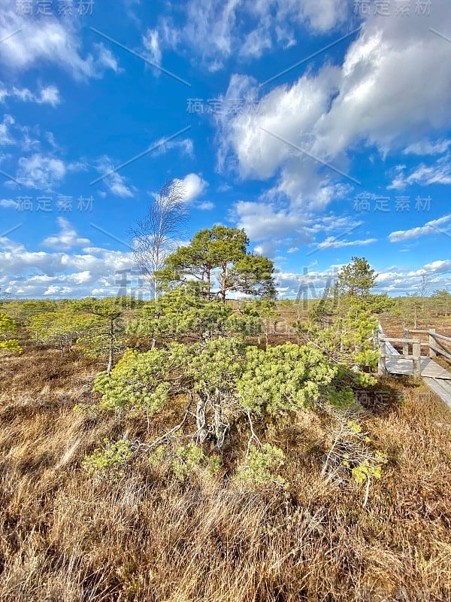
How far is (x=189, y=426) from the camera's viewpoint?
5707 millimetres

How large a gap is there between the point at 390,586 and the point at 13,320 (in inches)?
380

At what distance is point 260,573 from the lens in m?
2.14

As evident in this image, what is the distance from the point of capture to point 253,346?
3.80m

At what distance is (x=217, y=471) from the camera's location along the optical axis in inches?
140

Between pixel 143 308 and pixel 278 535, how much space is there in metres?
3.42

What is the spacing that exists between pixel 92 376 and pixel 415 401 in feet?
37.3

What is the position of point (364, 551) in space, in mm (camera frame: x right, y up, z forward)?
(1440, -2589, 2436)

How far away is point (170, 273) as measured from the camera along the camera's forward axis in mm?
10828

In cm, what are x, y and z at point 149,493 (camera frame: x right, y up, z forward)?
(-101, -255, 313)

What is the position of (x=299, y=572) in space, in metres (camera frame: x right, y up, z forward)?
(0.70, -2.57, 2.24)

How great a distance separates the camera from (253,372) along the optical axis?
133 inches

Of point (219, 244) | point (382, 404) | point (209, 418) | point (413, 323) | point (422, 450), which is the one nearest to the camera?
point (422, 450)

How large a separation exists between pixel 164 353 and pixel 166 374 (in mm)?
347

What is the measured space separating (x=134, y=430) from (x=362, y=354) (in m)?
5.15

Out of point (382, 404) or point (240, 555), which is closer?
point (240, 555)

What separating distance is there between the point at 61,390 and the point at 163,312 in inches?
284

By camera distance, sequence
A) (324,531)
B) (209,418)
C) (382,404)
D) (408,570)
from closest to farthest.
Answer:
1. (408,570)
2. (324,531)
3. (209,418)
4. (382,404)

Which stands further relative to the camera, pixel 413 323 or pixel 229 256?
pixel 413 323

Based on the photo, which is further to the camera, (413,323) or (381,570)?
(413,323)

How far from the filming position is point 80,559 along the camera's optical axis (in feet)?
7.18

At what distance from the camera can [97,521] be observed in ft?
8.57

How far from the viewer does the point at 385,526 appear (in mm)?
2766
